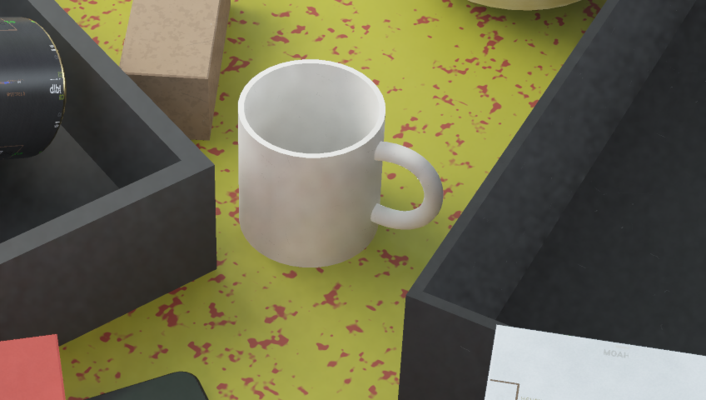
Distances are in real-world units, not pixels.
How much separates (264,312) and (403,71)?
0.677 feet

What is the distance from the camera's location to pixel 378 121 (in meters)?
0.995

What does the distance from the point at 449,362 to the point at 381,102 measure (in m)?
0.185

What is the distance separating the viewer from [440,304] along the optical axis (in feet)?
2.790

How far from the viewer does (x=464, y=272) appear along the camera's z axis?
912 millimetres

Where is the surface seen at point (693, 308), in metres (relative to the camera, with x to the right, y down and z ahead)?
(0.176, 0.056, 1.013)

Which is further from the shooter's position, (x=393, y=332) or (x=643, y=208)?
(x=643, y=208)

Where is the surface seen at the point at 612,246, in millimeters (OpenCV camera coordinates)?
(138, 25, 1044)

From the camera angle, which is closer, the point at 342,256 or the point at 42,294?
the point at 42,294

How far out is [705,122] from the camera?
111.7cm

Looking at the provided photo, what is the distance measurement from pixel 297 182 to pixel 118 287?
10.4 centimetres

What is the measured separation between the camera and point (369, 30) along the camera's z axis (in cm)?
117.1

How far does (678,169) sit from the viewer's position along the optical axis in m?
1.088

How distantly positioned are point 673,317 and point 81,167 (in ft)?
1.084

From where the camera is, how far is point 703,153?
3.604ft

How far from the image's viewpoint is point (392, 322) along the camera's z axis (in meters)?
1.003

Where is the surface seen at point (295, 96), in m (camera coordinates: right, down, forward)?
(-0.030, -0.055, 1.041)

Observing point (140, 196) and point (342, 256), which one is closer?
point (140, 196)

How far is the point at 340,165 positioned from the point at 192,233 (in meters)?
0.084

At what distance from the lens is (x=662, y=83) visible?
3.741 feet

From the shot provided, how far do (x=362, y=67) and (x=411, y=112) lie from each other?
47mm
